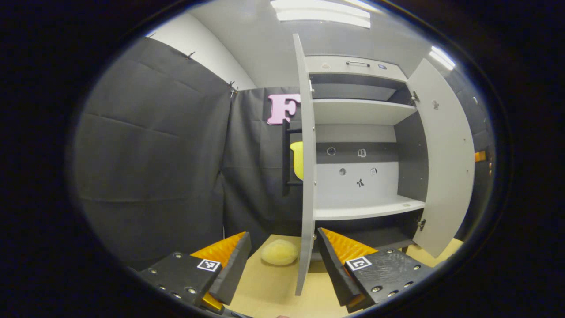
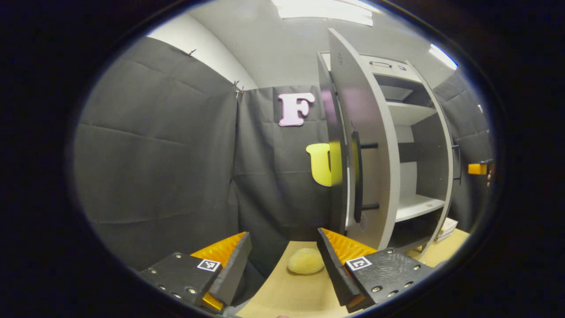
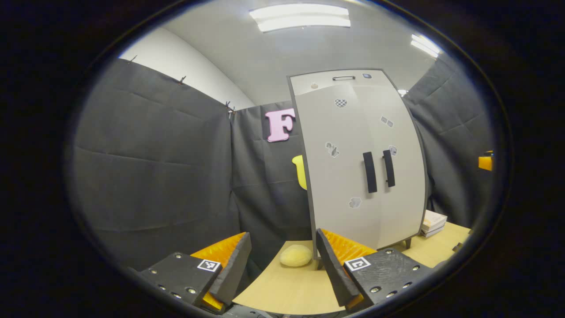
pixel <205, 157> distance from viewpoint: 0.952 m.
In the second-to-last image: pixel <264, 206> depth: 0.890 m.
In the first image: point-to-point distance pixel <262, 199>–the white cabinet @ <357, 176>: 0.614 m.
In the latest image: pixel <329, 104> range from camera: 0.540 m.
